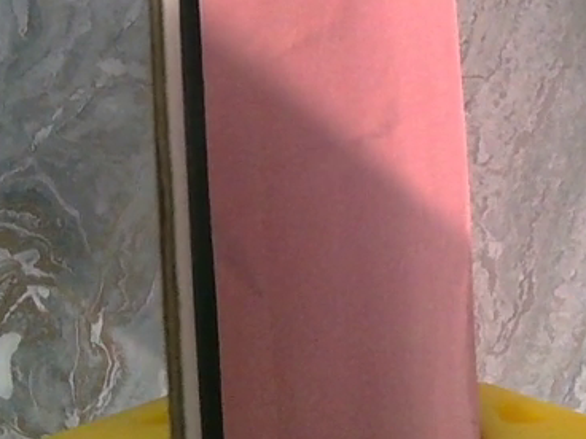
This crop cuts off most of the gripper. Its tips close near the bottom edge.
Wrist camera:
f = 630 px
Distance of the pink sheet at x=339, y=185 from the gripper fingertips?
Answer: approximately 48 millimetres
